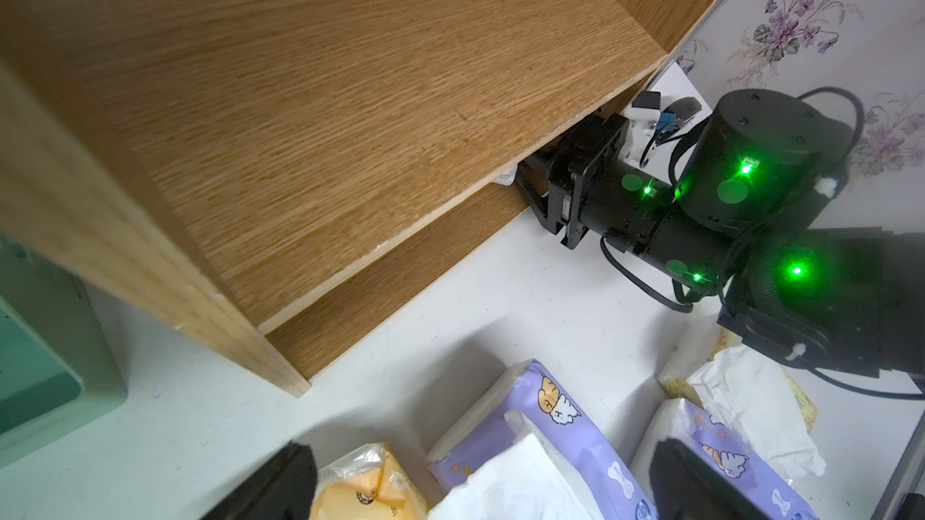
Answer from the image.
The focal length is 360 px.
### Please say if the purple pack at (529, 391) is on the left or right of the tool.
Right.

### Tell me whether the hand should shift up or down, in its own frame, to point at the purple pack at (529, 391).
Down.

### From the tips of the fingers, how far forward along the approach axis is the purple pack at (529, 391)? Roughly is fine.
0.12 meters.

